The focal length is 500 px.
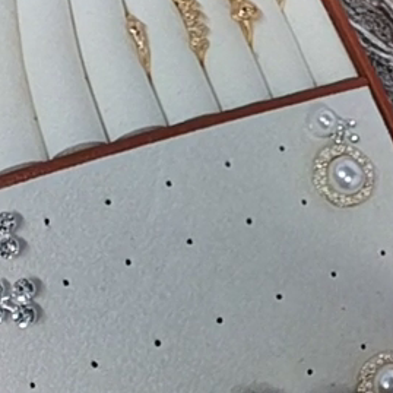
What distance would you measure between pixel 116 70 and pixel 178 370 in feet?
0.237

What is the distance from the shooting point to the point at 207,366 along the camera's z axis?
0.104m

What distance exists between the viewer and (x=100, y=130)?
117 millimetres

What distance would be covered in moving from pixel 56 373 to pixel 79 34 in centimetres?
8.3

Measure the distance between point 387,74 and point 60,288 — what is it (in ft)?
0.407

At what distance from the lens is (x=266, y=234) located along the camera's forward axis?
0.372ft

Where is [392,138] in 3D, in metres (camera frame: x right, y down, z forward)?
(0.052, -0.015, 0.125)

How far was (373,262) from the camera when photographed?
0.115m

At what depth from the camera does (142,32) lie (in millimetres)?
125

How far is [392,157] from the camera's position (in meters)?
0.123

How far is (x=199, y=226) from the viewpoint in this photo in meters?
0.112

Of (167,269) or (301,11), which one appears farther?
(301,11)

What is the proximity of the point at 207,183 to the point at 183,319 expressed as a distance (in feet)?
0.103

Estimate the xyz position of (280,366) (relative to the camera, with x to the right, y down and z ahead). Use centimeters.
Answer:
(1.8, 3.8, 10.5)

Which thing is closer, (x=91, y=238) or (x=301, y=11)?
(x=91, y=238)

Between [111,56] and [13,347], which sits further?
[111,56]

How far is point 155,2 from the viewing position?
5.09 inches
